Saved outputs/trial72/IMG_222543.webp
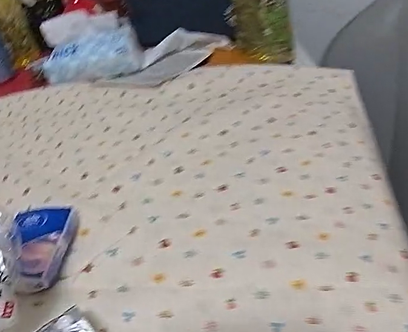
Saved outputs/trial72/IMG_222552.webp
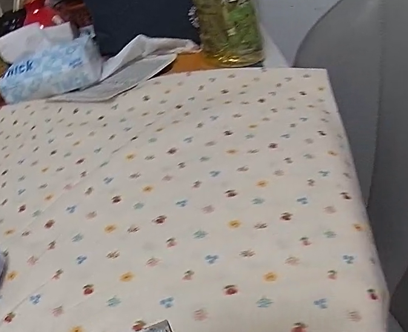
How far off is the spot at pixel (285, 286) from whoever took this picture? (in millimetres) 208 mm
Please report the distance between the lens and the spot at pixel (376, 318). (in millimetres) 188 mm
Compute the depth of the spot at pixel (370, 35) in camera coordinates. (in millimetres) 448 mm
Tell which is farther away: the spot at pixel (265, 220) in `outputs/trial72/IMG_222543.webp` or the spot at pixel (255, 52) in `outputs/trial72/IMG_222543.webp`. the spot at pixel (255, 52) in `outputs/trial72/IMG_222543.webp`
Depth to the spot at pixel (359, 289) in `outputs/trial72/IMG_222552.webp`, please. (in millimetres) 202 mm
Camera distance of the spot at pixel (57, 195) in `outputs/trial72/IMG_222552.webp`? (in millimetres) 303 mm
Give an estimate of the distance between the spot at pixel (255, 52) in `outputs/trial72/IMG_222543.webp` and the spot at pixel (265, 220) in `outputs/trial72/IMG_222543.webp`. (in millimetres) 348 mm
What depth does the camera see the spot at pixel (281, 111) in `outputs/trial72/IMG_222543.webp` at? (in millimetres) 406 mm
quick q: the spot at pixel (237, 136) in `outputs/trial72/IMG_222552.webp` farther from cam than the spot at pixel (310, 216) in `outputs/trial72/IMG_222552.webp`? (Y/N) Y
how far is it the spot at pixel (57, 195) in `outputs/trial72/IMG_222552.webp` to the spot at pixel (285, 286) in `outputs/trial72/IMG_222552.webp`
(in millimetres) 204 mm
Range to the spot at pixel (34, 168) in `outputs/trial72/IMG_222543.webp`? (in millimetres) 360 mm
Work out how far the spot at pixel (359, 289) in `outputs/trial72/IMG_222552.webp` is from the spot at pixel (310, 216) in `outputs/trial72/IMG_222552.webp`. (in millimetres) 66 mm
